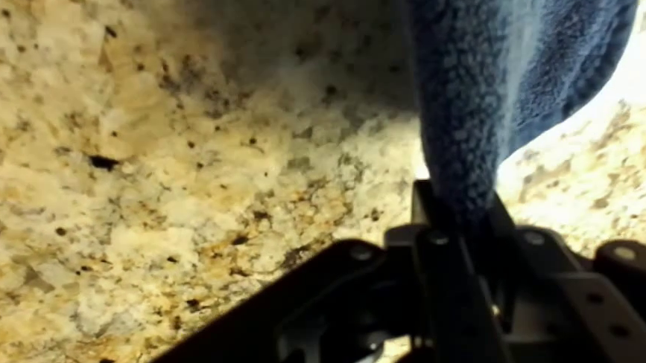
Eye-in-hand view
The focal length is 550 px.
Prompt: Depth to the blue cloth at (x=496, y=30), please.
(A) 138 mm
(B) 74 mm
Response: (A)

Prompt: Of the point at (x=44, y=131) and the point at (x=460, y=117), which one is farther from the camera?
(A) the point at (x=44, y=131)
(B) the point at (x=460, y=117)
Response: (A)

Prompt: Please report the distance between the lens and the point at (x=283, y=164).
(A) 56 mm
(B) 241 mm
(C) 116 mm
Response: (B)

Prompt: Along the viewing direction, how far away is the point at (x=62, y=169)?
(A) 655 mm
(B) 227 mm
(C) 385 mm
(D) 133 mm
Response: (B)

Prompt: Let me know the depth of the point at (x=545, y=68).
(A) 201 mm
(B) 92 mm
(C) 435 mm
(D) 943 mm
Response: (A)

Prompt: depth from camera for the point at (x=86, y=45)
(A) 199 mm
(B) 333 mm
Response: (A)

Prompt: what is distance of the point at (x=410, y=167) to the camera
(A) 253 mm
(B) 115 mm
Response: (A)

